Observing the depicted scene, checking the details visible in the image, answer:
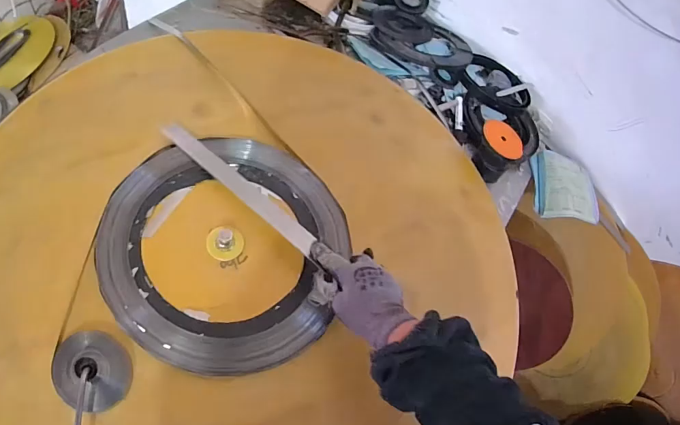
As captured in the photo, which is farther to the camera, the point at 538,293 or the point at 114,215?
the point at 538,293

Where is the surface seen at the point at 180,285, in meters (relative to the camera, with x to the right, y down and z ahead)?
(-0.206, 0.093, 0.509)

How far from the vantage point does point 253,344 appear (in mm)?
503

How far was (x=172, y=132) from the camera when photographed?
62.6 centimetres

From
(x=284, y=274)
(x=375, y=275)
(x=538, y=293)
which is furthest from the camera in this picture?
(x=538, y=293)

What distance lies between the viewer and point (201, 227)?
555mm

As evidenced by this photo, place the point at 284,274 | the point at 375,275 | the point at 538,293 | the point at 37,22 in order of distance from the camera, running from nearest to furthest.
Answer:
1. the point at 375,275
2. the point at 284,274
3. the point at 538,293
4. the point at 37,22

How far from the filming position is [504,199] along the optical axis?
84.5 cm

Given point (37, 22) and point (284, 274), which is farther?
point (37, 22)

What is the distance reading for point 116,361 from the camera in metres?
0.433

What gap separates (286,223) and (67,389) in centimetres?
36.7

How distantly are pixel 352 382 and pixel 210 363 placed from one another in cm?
19.0

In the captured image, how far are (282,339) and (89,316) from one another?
0.852ft

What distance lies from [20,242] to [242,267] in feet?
1.102

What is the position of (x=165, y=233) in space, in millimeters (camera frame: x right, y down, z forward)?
(-237, 25, 539)

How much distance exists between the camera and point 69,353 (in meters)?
0.414

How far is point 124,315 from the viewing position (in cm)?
46.5

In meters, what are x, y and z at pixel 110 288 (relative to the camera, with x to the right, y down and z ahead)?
(-0.293, 0.094, 0.475)

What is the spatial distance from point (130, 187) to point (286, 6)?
2.150 feet

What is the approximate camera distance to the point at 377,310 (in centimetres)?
45.3

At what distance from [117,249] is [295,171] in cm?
28.3

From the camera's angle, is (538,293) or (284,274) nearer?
(284,274)

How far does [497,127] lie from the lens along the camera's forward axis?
789 mm
